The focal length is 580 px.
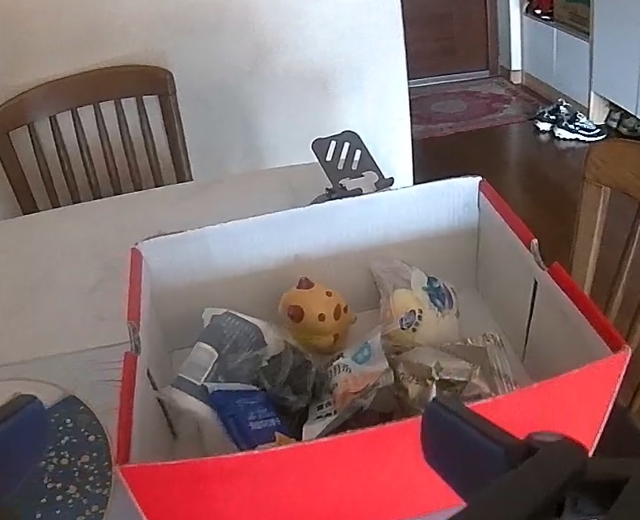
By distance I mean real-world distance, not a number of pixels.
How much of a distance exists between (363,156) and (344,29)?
0.83 m

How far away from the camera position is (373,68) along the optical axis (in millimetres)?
1397

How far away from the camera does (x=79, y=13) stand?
116.3cm

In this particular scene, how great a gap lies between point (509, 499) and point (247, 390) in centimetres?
31.9

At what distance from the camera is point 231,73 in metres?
1.33

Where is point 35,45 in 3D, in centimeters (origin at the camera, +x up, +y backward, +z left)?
(49.9, -117.4, 63.7)

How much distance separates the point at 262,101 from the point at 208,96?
13.0cm

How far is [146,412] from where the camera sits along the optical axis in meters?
0.33

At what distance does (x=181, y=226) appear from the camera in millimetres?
666

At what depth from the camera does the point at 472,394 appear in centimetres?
34.8

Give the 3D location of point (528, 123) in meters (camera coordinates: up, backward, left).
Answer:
(0.642, -2.648, -1.008)

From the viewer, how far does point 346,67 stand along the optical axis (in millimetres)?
1382

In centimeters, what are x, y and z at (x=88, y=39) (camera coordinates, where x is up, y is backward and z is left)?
(50.9, -120.1, 51.5)

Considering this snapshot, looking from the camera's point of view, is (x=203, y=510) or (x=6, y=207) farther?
(x=6, y=207)

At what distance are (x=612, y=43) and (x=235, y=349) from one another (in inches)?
96.00

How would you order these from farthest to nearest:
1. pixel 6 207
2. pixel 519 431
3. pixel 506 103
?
1. pixel 506 103
2. pixel 6 207
3. pixel 519 431

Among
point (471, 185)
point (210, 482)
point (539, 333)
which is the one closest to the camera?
point (210, 482)

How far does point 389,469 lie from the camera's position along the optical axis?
0.30m

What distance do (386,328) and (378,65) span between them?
1115mm

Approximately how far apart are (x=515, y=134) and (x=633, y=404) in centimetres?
203.2

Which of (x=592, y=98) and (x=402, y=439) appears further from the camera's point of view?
(x=592, y=98)

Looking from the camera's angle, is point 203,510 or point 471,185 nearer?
point 203,510

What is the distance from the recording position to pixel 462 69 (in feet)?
10.42
